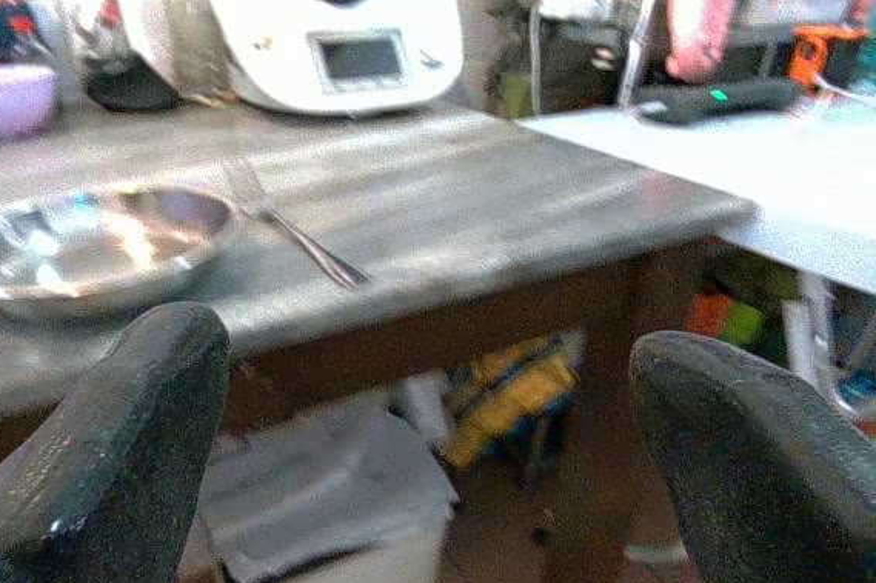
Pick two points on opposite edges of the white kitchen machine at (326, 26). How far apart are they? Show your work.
True span ≈ 28.3 cm
Edge pixels: (220, 26), (459, 26)
Span in the image = 459 − 220 = 239 px
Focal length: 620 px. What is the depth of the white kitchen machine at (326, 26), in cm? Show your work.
Distance = focal length × true span ÷ span in the image = 620 × 28.3 ÷ 239 = 73.4 cm
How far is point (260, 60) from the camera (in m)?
0.673
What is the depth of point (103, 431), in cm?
6.4
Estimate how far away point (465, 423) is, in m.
0.941
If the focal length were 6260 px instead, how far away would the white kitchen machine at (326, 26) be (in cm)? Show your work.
Distance = focal length × true span ÷ span in the image = 6260 × 28.3 ÷ 239 = 741.2 cm
